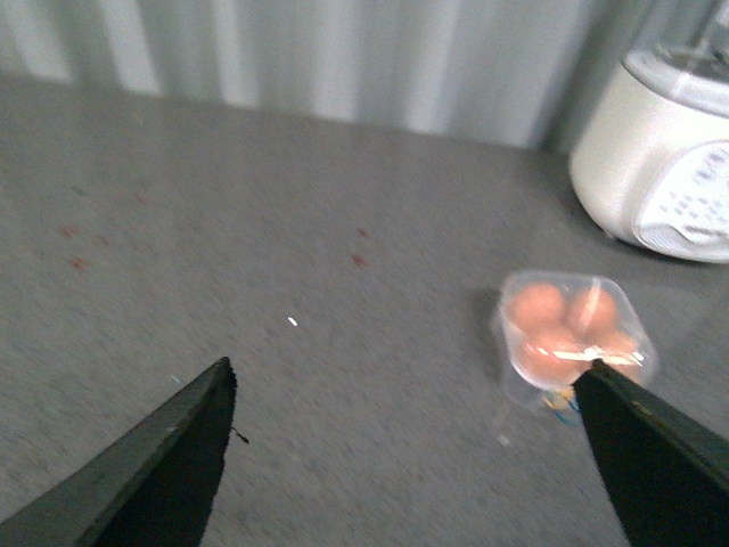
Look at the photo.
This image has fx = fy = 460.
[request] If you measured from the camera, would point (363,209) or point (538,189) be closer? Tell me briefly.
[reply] Point (363,209) is nearer the lens.
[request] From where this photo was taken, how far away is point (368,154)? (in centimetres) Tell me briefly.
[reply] Close to 66.4 cm.
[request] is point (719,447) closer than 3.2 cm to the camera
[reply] No.
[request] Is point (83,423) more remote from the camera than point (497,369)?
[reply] No.
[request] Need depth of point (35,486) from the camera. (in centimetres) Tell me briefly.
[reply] Depth: 26.5 cm.
